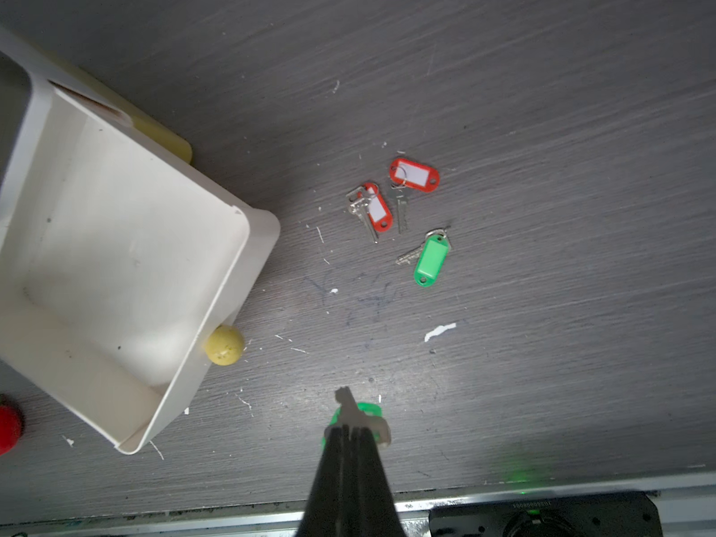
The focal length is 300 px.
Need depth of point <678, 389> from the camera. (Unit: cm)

26.1 cm

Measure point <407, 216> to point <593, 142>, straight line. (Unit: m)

0.168 m

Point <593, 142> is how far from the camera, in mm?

260 mm

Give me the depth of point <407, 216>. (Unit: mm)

293 mm

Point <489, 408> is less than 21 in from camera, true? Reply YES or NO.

YES

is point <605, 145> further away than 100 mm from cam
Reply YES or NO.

YES

